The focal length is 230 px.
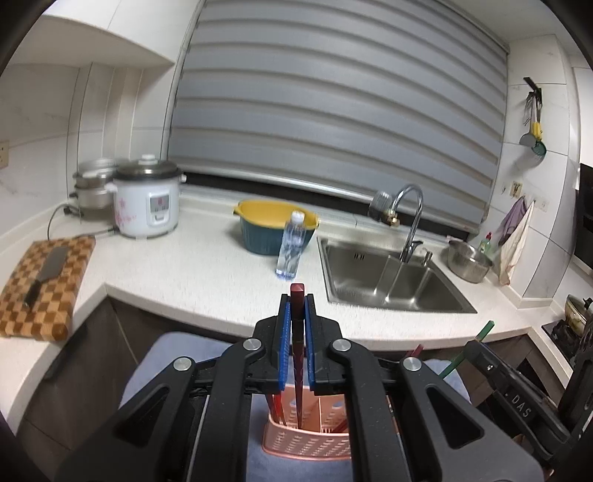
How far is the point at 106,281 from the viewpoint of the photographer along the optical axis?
1.325ft

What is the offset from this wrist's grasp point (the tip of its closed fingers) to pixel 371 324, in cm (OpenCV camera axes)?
(17.5, 16.4, 36.1)

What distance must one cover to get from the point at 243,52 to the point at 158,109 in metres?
0.446

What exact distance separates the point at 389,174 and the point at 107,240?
1121 millimetres

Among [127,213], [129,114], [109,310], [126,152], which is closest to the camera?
[109,310]

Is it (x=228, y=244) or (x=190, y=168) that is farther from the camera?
(x=190, y=168)

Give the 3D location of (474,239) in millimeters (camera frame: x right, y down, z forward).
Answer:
(1037, -5, 1035)

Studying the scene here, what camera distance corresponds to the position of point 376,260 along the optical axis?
930 mm

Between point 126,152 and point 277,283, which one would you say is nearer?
point 277,283

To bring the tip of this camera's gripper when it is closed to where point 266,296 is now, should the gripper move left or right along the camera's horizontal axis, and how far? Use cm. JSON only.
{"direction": "left", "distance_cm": 7.2}

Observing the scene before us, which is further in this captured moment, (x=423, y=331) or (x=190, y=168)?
(x=190, y=168)

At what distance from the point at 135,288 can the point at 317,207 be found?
0.794 metres

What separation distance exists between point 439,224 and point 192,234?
3.770 ft

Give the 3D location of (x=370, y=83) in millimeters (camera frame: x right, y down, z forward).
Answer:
(307, -653, 752)

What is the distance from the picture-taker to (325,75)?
743 mm

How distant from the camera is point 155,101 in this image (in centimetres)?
72.5

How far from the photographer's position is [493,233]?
2.913ft

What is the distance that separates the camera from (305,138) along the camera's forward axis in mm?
857

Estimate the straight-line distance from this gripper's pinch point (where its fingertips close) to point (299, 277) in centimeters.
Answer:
49.8

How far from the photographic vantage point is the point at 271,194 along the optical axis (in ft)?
3.245

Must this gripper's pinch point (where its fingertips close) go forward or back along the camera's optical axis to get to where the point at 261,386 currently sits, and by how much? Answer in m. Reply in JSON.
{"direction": "back", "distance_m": 0.070}

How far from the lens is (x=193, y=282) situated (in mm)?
503

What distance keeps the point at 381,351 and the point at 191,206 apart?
2.956 feet

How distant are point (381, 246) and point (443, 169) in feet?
1.610

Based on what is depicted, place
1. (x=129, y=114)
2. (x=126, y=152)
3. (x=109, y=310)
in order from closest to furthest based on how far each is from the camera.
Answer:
(x=109, y=310) → (x=129, y=114) → (x=126, y=152)

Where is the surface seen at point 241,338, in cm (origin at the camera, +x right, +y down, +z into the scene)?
(-11.8, 20.6, 44.0)

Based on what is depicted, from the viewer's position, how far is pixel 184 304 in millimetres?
432
